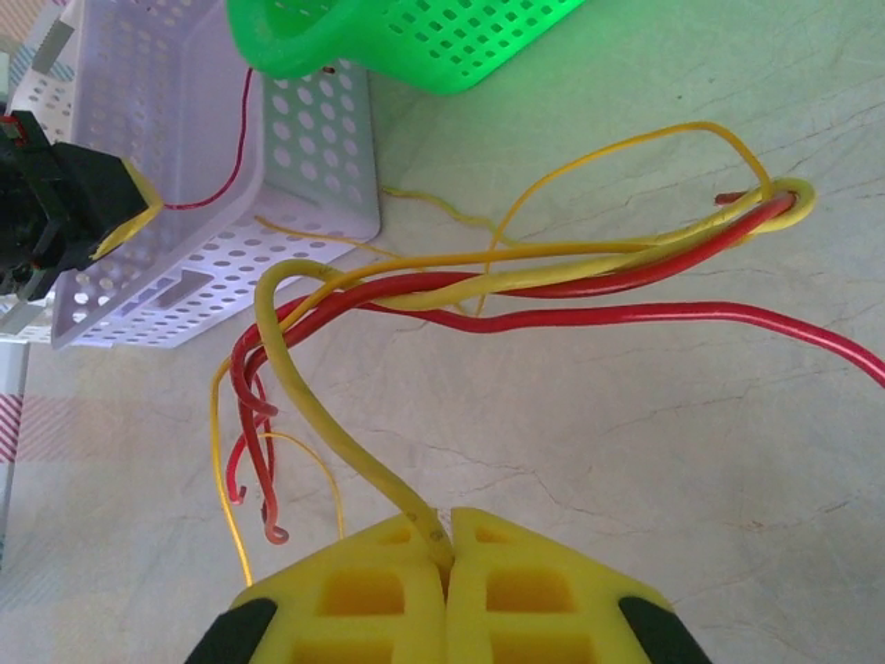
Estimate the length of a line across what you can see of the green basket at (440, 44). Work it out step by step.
Actual size ≈ 12.3 cm
Edges: (238, 47), (523, 47)
Size in the image = 523 - 238 = 285 px
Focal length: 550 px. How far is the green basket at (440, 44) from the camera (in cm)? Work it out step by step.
Distance from the camera = focal length · actual size / size in the image = 550 · 12.3 / 285 = 23.7 cm
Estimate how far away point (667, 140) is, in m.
0.203
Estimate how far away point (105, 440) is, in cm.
48.7
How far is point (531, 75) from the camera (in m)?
0.248
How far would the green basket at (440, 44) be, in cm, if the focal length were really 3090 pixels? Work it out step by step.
Distance from the camera = focal length · actual size / size in the image = 3090 · 12.3 / 285 = 133.4 cm
